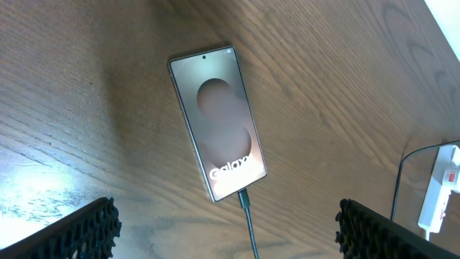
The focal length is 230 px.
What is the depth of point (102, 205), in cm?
8.6
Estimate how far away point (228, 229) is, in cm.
28.6
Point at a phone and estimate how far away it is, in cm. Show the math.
Pixel: (205, 72)
Edge pixels: (201, 53), (236, 191)
Size in pixels = √((236 − 201)² + (191 − 53)²) = 142 px
Physical size ≈ 15.9 cm
Depth = focal length × physical size ÷ size in pixels = 230 × 15.9 ÷ 142 = 25.8 cm
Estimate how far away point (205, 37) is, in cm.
25.3
